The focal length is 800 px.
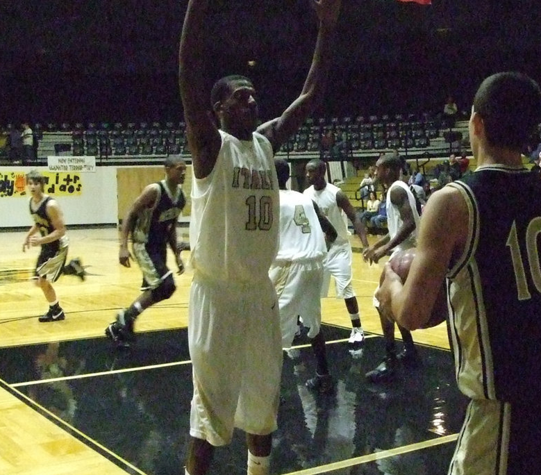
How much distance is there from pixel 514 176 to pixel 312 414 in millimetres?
3506

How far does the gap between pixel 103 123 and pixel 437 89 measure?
12.1 m

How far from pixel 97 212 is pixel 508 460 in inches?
1005

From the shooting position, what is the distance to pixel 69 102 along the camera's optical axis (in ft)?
98.1

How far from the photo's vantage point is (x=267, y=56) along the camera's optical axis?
29.0m

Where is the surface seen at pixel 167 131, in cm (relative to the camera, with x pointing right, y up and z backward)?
(-360, 370, -2818)

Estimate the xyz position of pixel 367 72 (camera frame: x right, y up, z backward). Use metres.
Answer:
(3.33, 5.65, -27.98)

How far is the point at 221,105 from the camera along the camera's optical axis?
10.5 ft

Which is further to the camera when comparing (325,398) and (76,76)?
(76,76)

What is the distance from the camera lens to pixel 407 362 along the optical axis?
21.8 feet

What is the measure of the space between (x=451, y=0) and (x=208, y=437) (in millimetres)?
22186

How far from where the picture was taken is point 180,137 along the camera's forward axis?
27.9 metres

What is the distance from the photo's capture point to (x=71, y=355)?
282 inches

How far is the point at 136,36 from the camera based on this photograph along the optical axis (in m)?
28.7

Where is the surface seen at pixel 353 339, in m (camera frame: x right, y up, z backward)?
(0.76, -0.94, -7.33)

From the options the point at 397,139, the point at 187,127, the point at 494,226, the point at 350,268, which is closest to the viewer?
the point at 494,226

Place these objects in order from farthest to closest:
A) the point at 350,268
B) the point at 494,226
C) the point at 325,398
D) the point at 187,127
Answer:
the point at 350,268, the point at 325,398, the point at 187,127, the point at 494,226

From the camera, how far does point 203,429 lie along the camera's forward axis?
120 inches

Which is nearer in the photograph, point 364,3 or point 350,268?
point 350,268

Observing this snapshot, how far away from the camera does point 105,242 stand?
66.7 ft

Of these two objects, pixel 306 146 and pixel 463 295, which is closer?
pixel 463 295

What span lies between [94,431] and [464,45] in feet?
75.6

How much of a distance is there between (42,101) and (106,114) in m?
2.36
